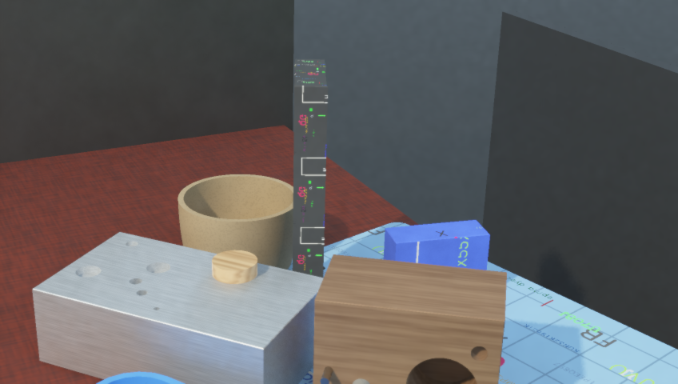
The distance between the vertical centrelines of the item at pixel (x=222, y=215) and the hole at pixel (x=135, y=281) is 168mm.
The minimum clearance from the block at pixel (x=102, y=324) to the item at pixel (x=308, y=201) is 20mm.
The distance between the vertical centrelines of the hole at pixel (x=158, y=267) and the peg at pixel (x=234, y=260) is 58mm.
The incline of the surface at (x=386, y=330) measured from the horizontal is 90°.
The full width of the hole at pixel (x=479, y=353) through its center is 11mm.
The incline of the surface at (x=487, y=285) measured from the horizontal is 0°.
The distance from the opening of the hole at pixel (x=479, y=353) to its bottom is 6mm.
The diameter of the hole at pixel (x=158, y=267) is 18mm.
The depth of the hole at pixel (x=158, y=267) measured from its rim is 7mm.
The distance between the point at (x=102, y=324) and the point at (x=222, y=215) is 245mm.
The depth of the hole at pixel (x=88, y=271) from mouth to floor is 6mm.
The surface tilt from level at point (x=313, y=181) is 90°.
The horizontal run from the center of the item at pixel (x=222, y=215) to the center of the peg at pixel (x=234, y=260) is 141mm.
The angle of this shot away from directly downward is 67°.
